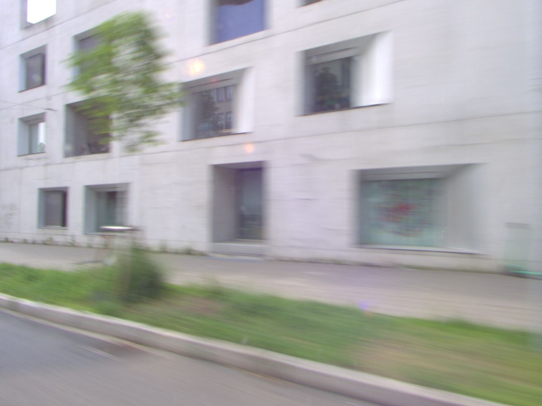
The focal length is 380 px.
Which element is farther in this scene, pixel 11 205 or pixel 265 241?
pixel 11 205

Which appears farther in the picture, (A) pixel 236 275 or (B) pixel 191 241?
(B) pixel 191 241

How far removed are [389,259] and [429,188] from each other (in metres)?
2.13

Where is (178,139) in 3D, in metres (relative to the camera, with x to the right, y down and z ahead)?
(-3.43, -2.31, 14.62)

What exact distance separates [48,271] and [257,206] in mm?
6979

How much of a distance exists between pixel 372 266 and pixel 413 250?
1216mm

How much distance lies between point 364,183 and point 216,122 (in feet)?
29.0

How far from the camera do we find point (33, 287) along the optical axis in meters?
7.09

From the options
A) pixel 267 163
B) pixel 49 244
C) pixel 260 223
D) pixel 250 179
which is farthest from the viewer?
pixel 49 244

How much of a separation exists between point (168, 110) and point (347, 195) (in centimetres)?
547

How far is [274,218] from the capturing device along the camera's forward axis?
474 inches

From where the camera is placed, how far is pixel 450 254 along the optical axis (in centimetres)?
909

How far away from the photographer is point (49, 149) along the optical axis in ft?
64.6

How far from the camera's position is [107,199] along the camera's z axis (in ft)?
61.6

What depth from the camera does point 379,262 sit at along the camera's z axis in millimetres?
10086

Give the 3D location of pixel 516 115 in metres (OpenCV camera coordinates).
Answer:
(5.65, -1.93, 8.33)

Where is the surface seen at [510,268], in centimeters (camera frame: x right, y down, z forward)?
(536, 142, 812)

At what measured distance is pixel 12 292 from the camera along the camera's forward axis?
24.9ft

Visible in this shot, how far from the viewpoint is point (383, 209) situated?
1066cm

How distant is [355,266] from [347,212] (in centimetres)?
148

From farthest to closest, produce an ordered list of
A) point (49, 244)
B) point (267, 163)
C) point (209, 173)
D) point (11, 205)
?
point (11, 205), point (49, 244), point (209, 173), point (267, 163)

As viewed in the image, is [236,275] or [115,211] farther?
[115,211]

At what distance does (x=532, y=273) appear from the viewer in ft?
25.5
